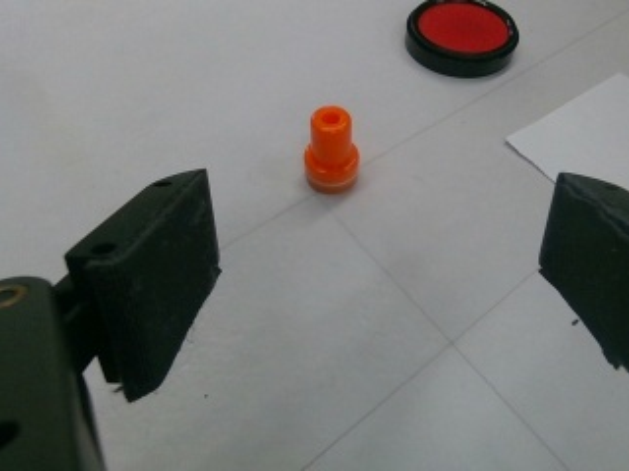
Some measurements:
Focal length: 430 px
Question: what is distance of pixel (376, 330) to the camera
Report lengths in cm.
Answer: 17

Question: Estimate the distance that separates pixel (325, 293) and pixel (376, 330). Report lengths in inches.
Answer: 1

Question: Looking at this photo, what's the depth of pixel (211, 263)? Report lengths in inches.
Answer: 4

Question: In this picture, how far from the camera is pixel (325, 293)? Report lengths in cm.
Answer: 18

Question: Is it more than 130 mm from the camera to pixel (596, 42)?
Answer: Yep

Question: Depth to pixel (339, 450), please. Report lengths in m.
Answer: 0.14

